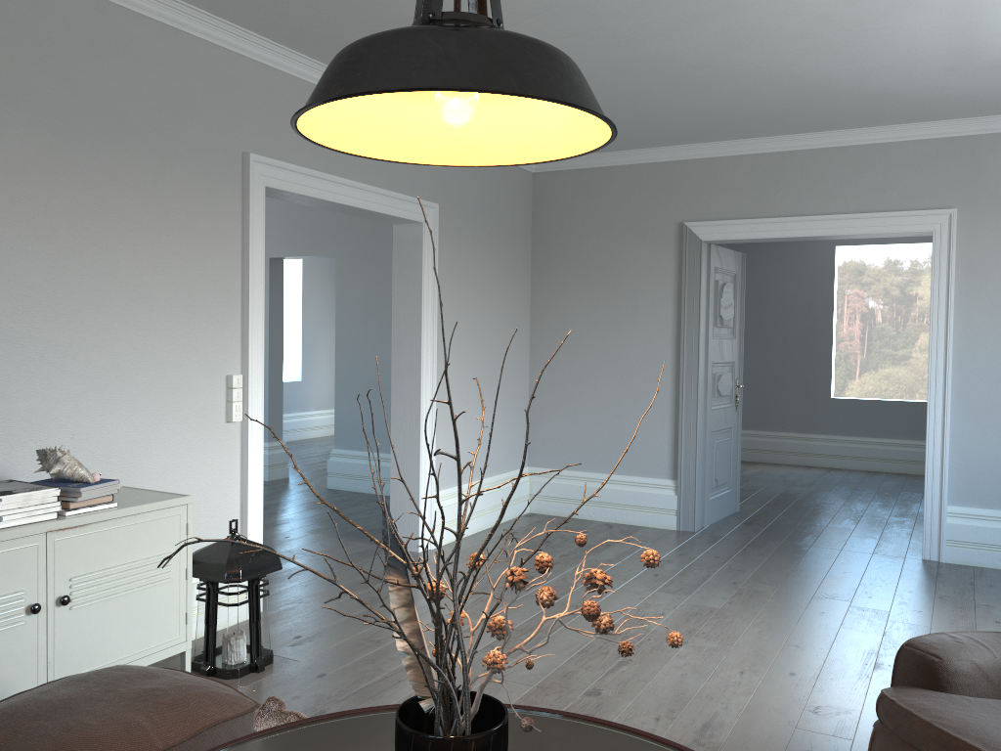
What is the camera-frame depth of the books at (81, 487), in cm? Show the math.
Edge pixels: (30, 482), (119, 483)
Real span across the line of sight ≈ 30.2 cm
Span in the image = sqrt((119 - 30)^2 + (483 - 482)^2) = 89 px
Focal length ≈ 870 px
Distance from the camera = focal length * real span / span in the image = 870 * 30.2 / 89 = 295.2 cm
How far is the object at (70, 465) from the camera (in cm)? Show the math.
Edge pixels: (40, 465), (100, 473)
Real span across the line of sight ≈ 20.6 cm
Span in the image = sqrt((100 - 40)^2 + (473 - 465)^2) = 61 px
Distance from the camera = focal length * real span / span in the image = 870 * 20.6 / 61 = 293.8 cm
